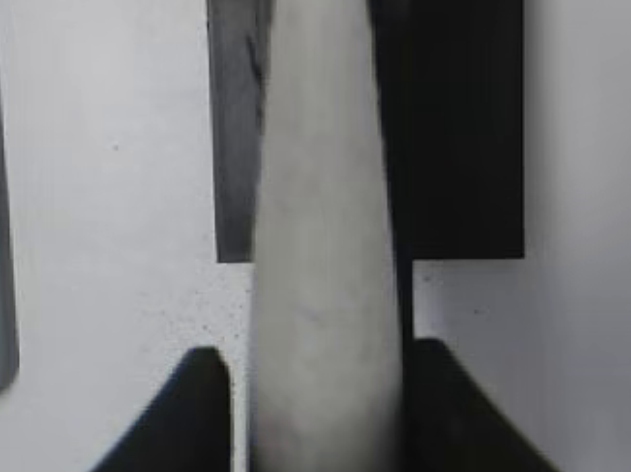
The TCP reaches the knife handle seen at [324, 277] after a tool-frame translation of 0.0 inches to the right, 1.1 inches up and 0.5 inches back.
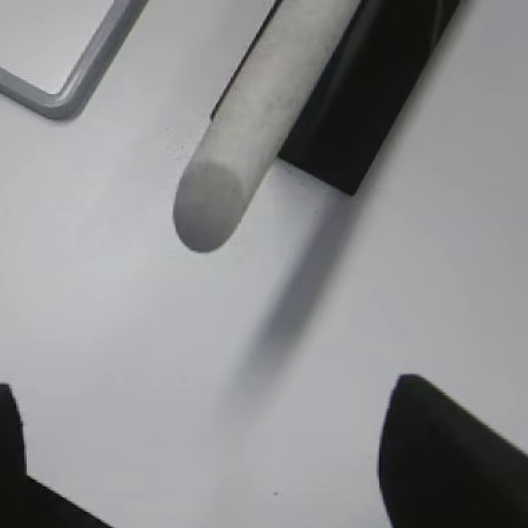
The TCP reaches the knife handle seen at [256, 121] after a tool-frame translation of 0.6 inches to the right, 1.8 inches up and 2.6 inches forward.
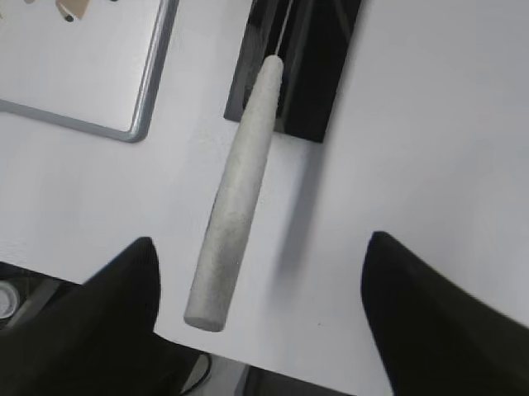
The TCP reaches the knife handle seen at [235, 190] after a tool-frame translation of 0.4 inches to the left, 0.0 inches up and 2.1 inches forward.
